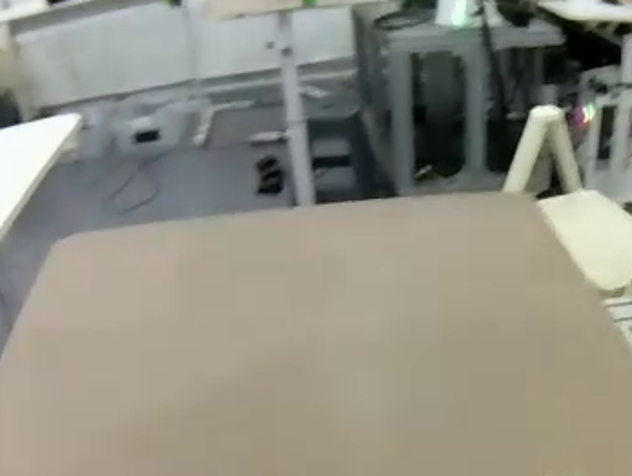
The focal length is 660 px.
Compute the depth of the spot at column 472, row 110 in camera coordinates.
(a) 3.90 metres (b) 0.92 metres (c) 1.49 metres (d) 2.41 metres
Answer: d
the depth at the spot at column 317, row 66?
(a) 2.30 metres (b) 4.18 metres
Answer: b
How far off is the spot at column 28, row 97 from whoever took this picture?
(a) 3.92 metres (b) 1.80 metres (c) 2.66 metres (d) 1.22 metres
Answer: a
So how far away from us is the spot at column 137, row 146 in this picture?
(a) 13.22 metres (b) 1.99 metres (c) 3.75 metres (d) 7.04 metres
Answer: c
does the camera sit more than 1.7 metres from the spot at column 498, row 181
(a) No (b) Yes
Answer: b
